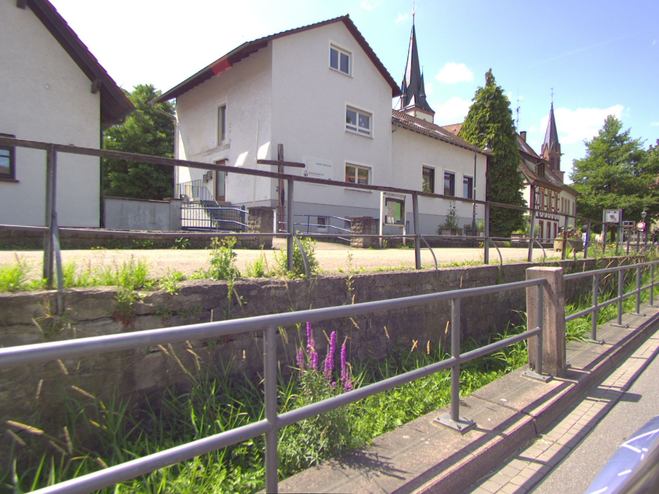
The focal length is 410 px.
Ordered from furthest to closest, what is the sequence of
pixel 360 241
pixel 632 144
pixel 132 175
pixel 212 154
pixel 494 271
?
1. pixel 632 144
2. pixel 132 175
3. pixel 212 154
4. pixel 360 241
5. pixel 494 271

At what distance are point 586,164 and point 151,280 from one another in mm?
58749

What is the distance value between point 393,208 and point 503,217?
20445 mm

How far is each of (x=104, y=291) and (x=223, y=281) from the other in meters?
0.91

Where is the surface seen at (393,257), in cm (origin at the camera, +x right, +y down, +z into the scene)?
(109, 18, 701)

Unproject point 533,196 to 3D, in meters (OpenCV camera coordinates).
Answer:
(17.19, -4.16, 35.59)

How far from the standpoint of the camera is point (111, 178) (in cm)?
2843

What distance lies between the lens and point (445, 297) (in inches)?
211

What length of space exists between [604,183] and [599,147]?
13.8 feet

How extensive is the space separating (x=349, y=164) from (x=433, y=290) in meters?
15.6

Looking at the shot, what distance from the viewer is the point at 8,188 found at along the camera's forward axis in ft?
33.1

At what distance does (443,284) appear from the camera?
5.31 m

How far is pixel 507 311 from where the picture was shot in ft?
22.0

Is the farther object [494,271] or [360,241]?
[360,241]

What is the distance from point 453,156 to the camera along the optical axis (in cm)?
2728

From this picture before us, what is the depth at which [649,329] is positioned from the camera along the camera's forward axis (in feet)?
23.7

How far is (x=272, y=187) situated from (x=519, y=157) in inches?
880

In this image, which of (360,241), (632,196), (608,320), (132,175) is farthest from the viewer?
(632,196)

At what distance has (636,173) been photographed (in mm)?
46377

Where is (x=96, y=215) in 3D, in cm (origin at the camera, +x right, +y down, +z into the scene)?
(-677, -89, 1155)

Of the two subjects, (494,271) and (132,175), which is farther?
(132,175)

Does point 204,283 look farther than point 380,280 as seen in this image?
No

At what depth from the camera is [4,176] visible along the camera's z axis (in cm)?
1007
